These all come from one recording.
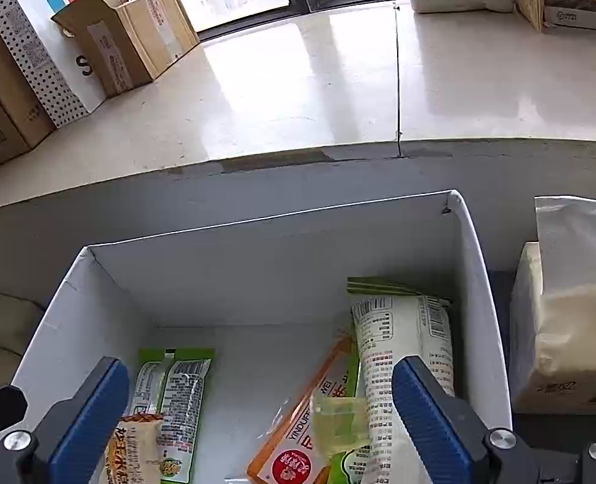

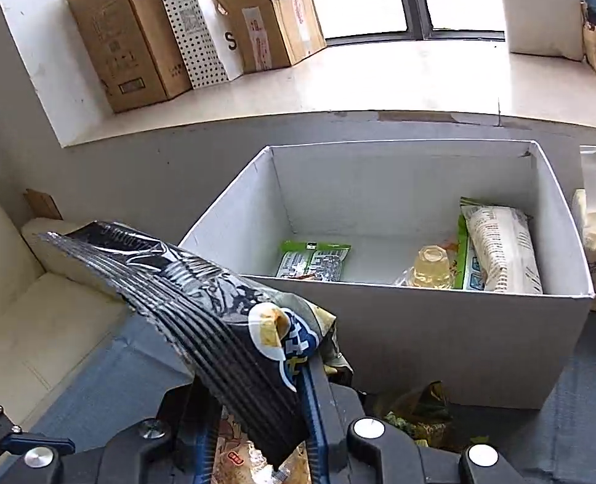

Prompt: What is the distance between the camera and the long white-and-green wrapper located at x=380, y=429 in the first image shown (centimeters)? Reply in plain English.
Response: The camera sees the long white-and-green wrapper located at x=380, y=429 in the first image shown at a depth of 16.7 cm.

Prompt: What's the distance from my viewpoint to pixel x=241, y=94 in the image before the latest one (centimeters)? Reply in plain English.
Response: Pixel x=241, y=94 in the image before the latest one lies at roughly 39.5 cm from the camera.

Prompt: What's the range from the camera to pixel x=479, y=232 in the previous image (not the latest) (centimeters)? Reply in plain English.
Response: Pixel x=479, y=232 in the previous image (not the latest) is at a depth of 28.0 cm.

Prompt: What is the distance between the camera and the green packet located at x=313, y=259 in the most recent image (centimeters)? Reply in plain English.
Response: From the look of it, the green packet located at x=313, y=259 in the most recent image is 40.2 cm from the camera.

